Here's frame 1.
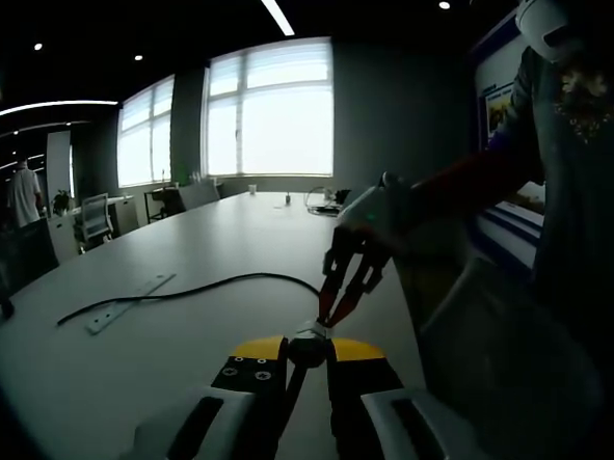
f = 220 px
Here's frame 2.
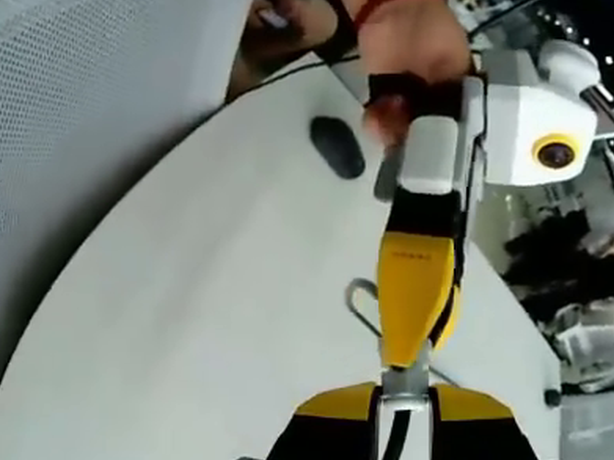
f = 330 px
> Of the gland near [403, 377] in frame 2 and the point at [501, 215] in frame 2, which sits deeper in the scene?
The point at [501, 215] in frame 2 is the farther one.
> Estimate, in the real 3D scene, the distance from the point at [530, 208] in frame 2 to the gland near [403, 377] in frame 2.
roughly 471 centimetres
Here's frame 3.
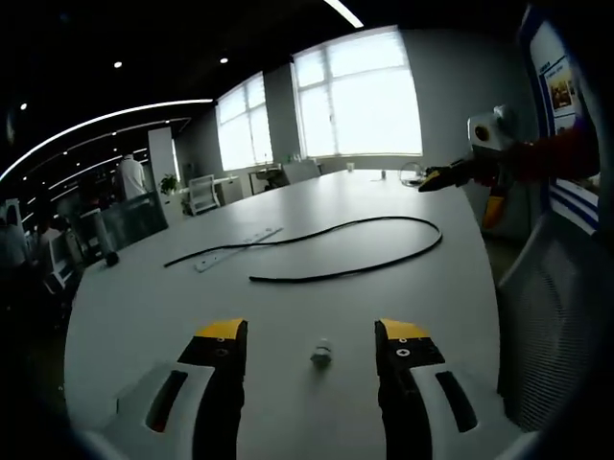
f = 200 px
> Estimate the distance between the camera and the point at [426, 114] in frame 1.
Close to 188 centimetres.
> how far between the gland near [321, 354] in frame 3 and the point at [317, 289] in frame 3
Close to 15 centimetres.
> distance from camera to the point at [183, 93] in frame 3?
Depth: 340 centimetres.
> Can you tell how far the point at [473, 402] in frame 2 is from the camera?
It's roughly 8 centimetres from the lens.
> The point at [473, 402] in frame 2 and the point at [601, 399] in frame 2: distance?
Just about 127 centimetres.
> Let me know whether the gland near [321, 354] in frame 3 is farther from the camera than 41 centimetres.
No.
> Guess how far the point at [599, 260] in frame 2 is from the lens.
Around 194 centimetres.
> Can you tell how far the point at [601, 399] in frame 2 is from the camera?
Around 71 centimetres.
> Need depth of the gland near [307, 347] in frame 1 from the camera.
The depth is 11 centimetres.
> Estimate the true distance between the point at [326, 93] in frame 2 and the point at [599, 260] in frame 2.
roughly 278 centimetres
